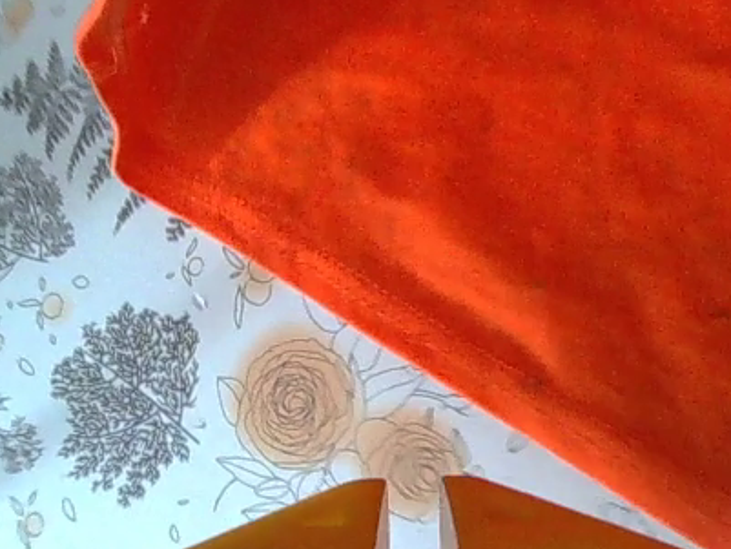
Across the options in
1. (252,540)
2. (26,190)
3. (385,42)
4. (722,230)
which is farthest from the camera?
(26,190)

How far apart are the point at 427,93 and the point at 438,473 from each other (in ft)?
0.369

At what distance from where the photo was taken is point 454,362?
20.2cm

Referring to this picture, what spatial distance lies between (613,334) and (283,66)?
0.135 meters

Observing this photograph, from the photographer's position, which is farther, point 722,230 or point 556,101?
point 556,101

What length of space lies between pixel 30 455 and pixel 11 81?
14.0 cm

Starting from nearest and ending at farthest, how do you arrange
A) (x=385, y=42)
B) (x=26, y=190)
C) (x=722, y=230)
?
1. (x=722, y=230)
2. (x=385, y=42)
3. (x=26, y=190)

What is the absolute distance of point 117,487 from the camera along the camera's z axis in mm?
232

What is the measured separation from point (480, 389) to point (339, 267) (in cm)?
5.6

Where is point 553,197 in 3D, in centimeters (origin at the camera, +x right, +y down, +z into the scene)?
(5.3, -2.2, 19.9)

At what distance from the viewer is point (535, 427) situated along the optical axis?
7.56 inches

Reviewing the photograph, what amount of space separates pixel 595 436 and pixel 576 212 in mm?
61

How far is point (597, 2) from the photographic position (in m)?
0.205

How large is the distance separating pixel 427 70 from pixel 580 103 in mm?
49

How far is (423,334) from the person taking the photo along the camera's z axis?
0.675 ft

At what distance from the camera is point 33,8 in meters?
0.280

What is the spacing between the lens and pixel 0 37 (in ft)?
0.928

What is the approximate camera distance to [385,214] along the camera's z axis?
0.215m

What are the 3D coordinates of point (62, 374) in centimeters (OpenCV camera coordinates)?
(-10.1, 3.3, 24.6)

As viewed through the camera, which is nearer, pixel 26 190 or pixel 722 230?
pixel 722 230

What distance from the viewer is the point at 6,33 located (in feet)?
0.926

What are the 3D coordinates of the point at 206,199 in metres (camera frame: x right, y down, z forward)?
(-0.052, -0.025, 0.236)

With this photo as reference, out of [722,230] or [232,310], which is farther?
[232,310]
